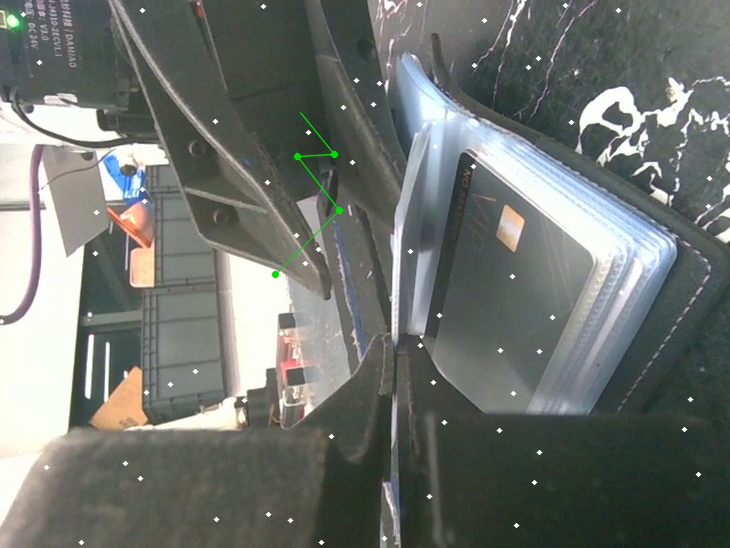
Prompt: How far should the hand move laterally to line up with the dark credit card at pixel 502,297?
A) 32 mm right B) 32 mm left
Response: A) 32 mm right

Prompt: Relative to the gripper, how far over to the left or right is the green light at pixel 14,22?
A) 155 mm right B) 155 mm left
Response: B) 155 mm left

